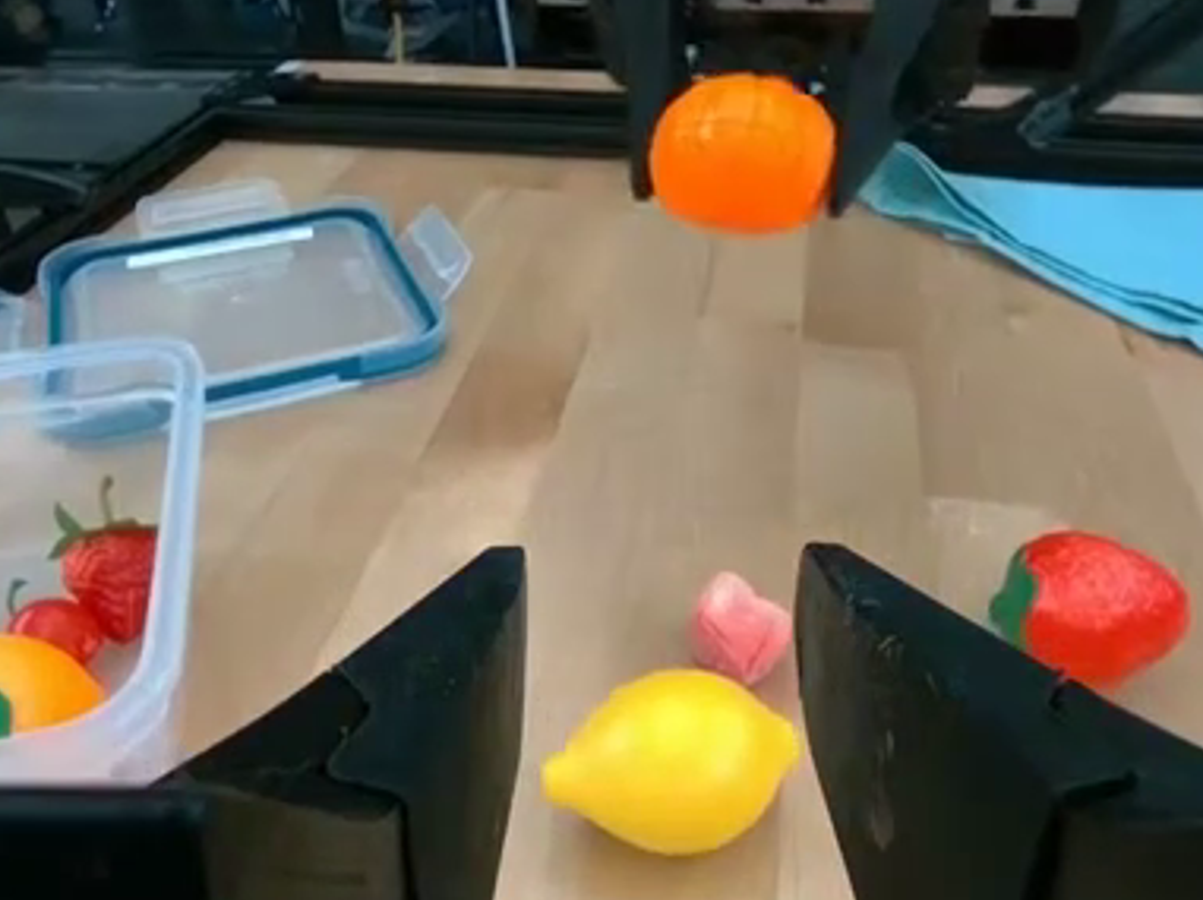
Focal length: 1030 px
1. Does the width of the yellow lemon exceed 30 millimeters? Return JSON.
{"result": true}
2. The small red strawberry near (105, 554) is how far from the yellow lemon near (667, 772)? (in mm) Return JSON.
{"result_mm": 185}
3. The small red strawberry near (105, 554) — depth? (in mm) Return JSON.
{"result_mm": 310}
